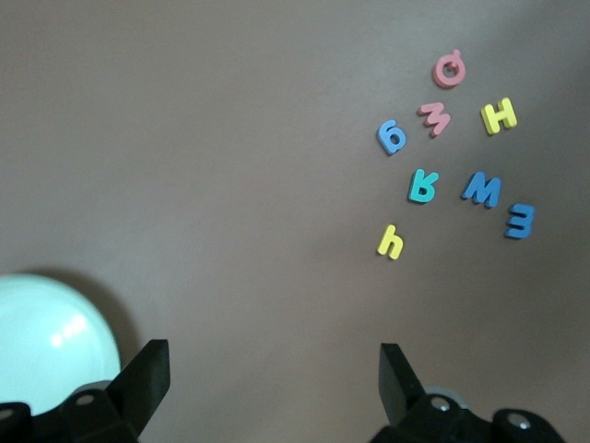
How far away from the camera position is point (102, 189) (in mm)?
383

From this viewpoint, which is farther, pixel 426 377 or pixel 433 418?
pixel 426 377

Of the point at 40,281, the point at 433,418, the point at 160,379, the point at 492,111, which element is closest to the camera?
the point at 433,418

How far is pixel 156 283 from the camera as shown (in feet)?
1.277

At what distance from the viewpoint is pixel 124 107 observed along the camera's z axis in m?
0.380

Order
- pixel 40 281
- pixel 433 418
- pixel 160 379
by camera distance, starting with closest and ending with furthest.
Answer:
1. pixel 433 418
2. pixel 160 379
3. pixel 40 281

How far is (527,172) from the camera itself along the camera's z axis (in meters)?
0.399

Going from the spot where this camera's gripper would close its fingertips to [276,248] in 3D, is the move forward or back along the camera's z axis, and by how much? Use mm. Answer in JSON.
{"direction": "forward", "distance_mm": 228}

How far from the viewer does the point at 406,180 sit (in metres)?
0.395

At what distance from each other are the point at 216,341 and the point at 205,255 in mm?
97

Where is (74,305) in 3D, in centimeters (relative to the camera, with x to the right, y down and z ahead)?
(-23.8, 8.5, 37.7)

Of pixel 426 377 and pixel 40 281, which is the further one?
pixel 426 377

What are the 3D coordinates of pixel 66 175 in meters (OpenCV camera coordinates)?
(-0.249, -0.053, 0.381)

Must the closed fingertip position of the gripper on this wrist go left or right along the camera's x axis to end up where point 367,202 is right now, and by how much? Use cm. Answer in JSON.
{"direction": "right", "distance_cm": 8.7}

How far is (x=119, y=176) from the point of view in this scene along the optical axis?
38.3cm

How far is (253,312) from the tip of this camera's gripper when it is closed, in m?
0.236

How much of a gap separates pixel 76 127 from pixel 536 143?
506 millimetres

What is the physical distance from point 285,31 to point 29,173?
1.028 feet

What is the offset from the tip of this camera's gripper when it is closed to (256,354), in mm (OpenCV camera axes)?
(-35, 82, 233)

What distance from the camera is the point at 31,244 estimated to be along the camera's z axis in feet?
1.257

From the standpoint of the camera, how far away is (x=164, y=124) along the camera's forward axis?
1.254 ft

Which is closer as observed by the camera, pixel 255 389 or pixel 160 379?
pixel 160 379

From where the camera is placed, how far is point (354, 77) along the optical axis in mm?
388

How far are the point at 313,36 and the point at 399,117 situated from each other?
128mm

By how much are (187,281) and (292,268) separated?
11.6 centimetres

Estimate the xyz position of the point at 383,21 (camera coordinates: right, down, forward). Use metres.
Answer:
(0.093, -0.221, 0.386)

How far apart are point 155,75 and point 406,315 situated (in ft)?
1.245
